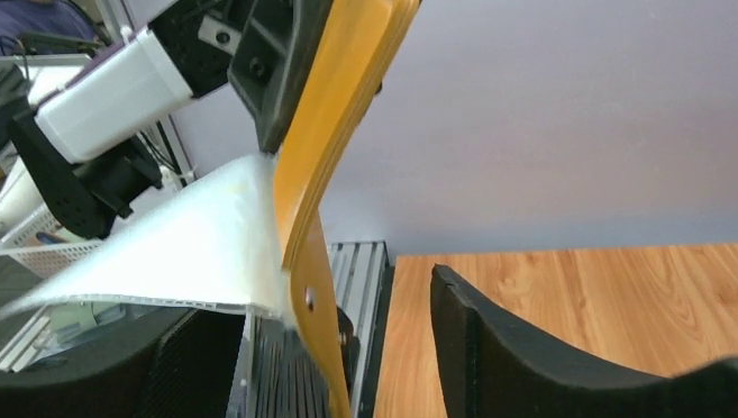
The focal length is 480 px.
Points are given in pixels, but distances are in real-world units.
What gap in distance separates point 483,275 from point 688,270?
0.267 metres

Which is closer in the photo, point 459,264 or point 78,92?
point 78,92

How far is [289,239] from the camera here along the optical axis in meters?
0.099

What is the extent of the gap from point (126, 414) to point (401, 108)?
0.637 metres

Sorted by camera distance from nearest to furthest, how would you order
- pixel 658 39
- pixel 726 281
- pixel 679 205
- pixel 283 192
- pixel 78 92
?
pixel 283 192
pixel 78 92
pixel 658 39
pixel 726 281
pixel 679 205

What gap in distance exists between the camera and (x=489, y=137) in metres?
0.685

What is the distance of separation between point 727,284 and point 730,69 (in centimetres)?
26.9

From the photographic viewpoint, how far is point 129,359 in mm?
76

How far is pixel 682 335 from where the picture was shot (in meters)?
0.569

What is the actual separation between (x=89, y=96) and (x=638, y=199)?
701 mm

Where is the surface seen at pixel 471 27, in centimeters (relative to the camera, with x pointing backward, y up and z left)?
(-60.5, 22.6, -12.7)

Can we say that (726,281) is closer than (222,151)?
Yes

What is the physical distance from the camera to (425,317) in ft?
2.163

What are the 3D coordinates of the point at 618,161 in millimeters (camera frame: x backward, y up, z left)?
(-679, 67, -347)

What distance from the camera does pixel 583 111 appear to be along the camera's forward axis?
2.122 feet

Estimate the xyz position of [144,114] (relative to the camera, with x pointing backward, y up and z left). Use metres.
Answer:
(-0.361, 0.072, 0.170)

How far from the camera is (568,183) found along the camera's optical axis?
70.8 cm

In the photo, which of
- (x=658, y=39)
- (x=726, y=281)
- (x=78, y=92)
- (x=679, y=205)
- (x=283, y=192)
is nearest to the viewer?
(x=283, y=192)

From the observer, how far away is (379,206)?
776 millimetres

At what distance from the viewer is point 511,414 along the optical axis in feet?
0.229

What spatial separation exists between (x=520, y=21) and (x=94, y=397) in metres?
0.630

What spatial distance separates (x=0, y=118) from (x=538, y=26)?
0.610 meters

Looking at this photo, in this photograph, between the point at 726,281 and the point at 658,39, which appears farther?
the point at 726,281
